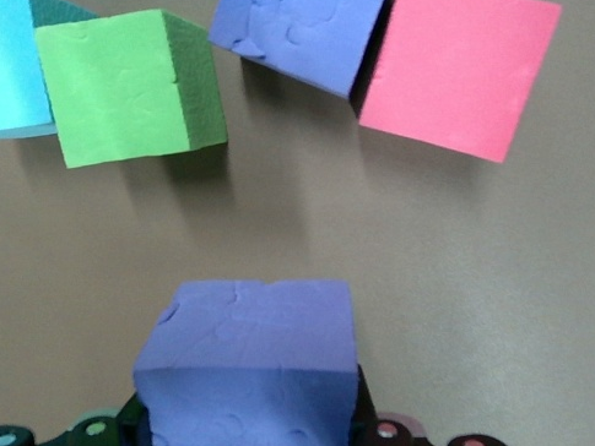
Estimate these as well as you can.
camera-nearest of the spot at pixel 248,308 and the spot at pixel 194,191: The spot at pixel 248,308
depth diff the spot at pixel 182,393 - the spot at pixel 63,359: -183 millimeters
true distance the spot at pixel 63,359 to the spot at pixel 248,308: 222 millimeters
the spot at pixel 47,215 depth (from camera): 284 millimeters
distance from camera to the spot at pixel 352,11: 183 millimeters
